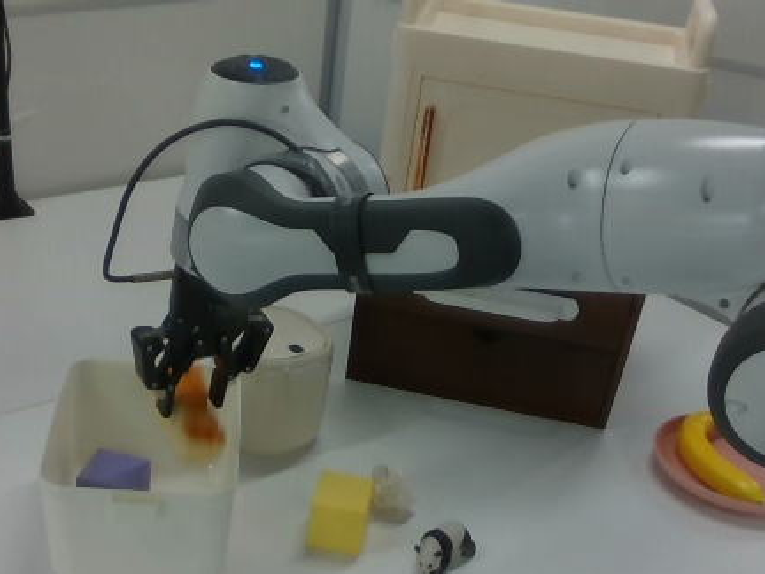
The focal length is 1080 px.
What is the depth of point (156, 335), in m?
0.984
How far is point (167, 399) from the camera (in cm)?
104.4
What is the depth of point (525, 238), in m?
0.686
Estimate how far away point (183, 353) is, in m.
1.005
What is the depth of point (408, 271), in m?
0.718
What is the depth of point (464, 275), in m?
0.702
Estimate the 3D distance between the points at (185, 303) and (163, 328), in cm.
4.1
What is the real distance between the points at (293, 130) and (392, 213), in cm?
16.6
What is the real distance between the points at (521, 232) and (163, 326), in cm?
40.6
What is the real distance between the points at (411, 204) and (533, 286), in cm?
9.8
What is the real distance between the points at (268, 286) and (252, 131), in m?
0.141
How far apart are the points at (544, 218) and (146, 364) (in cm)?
43.6
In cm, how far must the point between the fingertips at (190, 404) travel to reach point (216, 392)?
2.9
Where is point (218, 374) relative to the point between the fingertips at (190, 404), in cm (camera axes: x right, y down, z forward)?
2.9, -3.0, -0.9
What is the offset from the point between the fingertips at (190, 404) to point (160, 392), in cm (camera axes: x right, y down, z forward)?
-2.5, -1.1, -4.0
